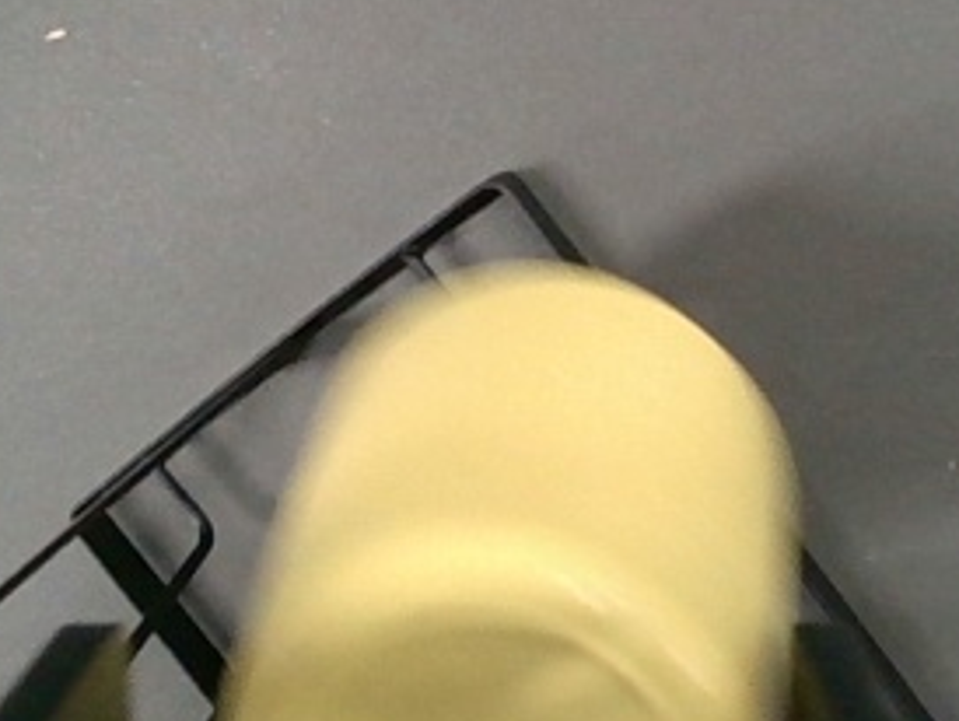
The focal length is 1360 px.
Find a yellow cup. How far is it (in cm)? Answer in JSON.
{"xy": [512, 673], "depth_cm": 13.9}
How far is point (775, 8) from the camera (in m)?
0.270
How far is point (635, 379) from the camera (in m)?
0.173
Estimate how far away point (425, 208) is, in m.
0.290
